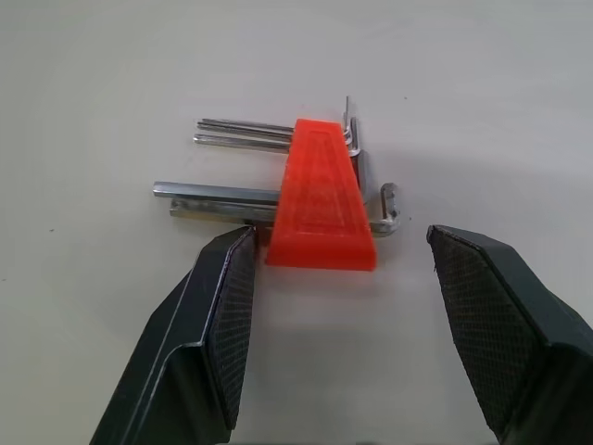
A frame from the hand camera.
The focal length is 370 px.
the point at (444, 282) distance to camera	93 mm
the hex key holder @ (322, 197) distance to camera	100 mm
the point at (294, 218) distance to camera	96 mm
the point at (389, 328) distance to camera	99 mm
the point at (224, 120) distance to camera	120 mm
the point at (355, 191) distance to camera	102 mm
